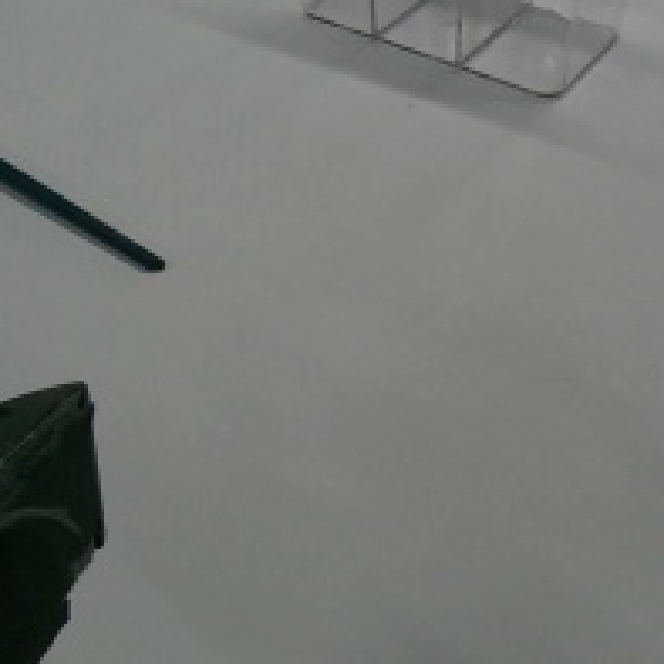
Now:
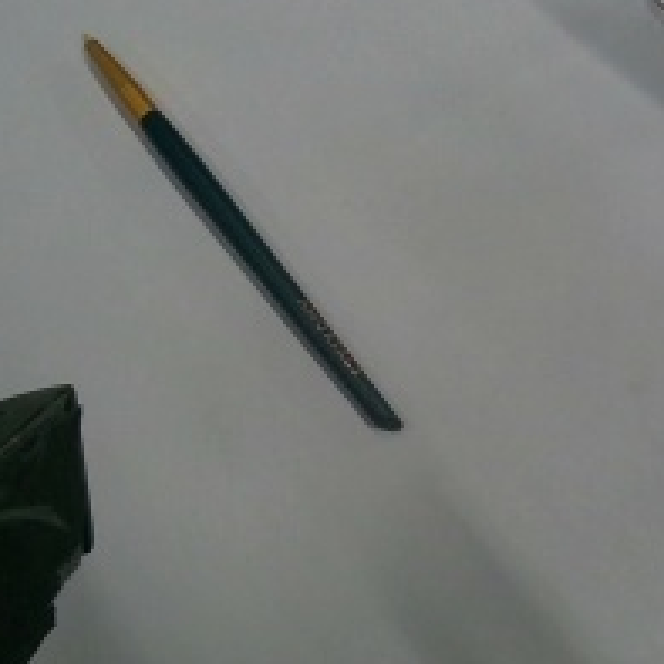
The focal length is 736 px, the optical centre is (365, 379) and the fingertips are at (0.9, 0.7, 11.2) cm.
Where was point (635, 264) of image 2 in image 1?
[317, 147]
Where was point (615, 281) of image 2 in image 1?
[305, 158]
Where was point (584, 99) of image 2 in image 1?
[269, 73]
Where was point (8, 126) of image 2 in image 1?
out of view
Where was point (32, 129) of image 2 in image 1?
out of view
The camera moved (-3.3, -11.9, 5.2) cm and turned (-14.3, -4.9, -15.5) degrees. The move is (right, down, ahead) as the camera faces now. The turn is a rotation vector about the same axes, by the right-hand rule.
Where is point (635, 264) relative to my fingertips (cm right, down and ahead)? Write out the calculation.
Match in image 1: (317, 147)
Lens distortion: small
With the camera's turn undone = (317, 147) rotated by (14.3, 4.9, 15.5) degrees = (476, -72)
Disparity in y = -72 - 264 = -336 px
Pixels from centre = -72 - 379 = -451 px
Depth = (focal length × move down - pixels from centre × move ahead) / disparity = (736 × (-11.9) - (-451) × 5.2) / (-336) = (-8758.4 - (-2345.2)) / (-336) = -6413.2 / (-336) = 19.1 cm
Right of the camera = (x - centre x) × depth / focal length = (635 - 365) × 19.1 / 736 = 7.0 cm
Down from the camera = (y - centre y) × depth / focal length = (264 - 379) × 19.1 / 736 = -3.0 cm
Offset = (right, down, depth) - fingertips = (7.0, -3.0, 19.1) - (0.9, 0.7, 11.2) = (6.1, -3.7, 7.9) cm
Between the fingers? no
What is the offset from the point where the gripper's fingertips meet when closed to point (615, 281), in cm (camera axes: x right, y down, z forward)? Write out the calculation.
Match in image 1: (305, 158)
Lens distortion: small
With the camera's turn undone = (305, 158) rotated by (14.3, 4.9, 15.5) degrees = (460, -62)
Disparity in y = -62 - 281 = -343 px
Pixels from centre = -62 - 379 = -441 px
Depth = (focal length × move down - pixels from centre × move ahead) / disparity = (736 × (-11.9) - (-441) × 5.2) / (-343) = (-8758.4 - (-2293.2)) / (-343) = -6465.2 / (-343) = 18.8 cm
Right of the camera = (x - centre x) × depth / focal length = (615 - 365) × 18.8 / 736 = 6.4 cm
Down from the camera = (y - centre y) × depth / focal length = (281 - 379) × 18.8 / 736 = -2.5 cm
Offset = (right, down, depth) - fingertips = (6.4, -2.5, 18.8) - (0.9, 0.7, 11.2) = (5.5, -3.2, 7.6) cm
Between the fingers? no
